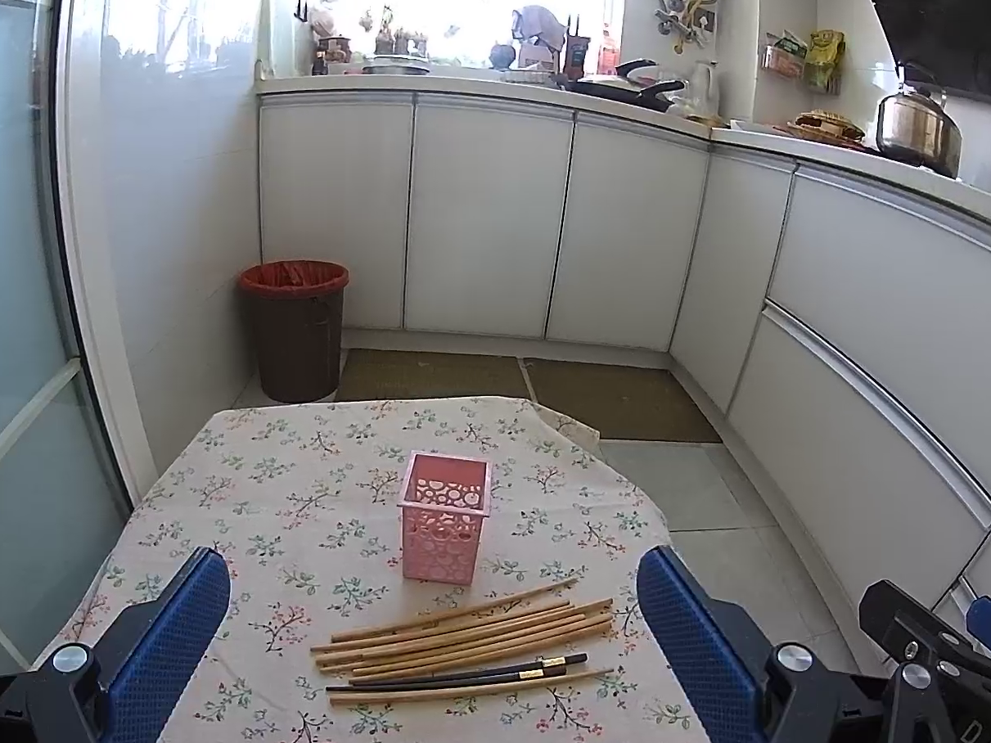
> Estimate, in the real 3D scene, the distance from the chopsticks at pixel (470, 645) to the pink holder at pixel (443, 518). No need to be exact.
Close to 11 cm.
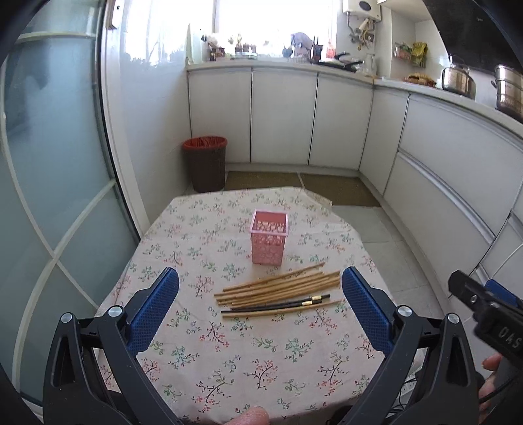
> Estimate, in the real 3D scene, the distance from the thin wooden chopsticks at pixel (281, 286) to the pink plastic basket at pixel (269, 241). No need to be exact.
Close to 10 cm.
